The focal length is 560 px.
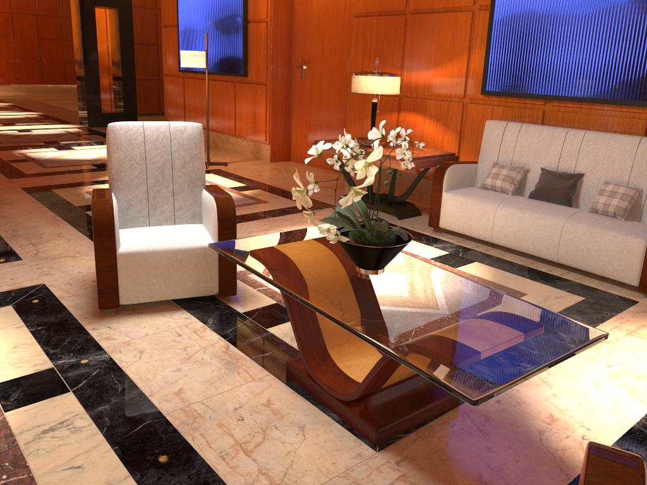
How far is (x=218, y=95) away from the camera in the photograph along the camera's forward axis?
849 centimetres

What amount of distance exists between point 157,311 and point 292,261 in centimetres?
102

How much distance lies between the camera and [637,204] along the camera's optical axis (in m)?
3.82

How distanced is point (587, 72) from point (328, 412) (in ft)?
11.1

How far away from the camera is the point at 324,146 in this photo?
217 centimetres

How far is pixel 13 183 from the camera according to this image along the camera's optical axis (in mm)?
5896

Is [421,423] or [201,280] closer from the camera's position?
[421,423]

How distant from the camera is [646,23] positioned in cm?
389

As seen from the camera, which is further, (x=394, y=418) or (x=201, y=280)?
(x=201, y=280)

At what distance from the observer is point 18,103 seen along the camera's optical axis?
15.4m

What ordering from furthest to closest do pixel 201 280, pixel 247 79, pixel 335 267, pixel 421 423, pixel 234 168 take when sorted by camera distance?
1. pixel 247 79
2. pixel 234 168
3. pixel 201 280
4. pixel 335 267
5. pixel 421 423

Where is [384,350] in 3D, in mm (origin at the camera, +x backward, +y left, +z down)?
(-1720, -187, 402)

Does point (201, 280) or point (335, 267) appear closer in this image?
point (335, 267)

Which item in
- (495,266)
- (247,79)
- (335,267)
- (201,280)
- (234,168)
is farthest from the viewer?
(247,79)

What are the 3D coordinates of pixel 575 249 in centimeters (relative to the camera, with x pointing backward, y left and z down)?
(-377, -170, 20)

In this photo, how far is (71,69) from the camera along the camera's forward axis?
21038 millimetres

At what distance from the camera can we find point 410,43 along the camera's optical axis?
5.55 meters

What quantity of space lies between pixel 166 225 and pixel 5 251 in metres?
1.38

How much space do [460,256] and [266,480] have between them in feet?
8.74

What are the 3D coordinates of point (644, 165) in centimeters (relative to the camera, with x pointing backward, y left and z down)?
(-380, -217, -37)

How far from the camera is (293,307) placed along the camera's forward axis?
7.85 feet

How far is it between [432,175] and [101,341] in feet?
12.3

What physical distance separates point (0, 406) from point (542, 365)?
1.99m
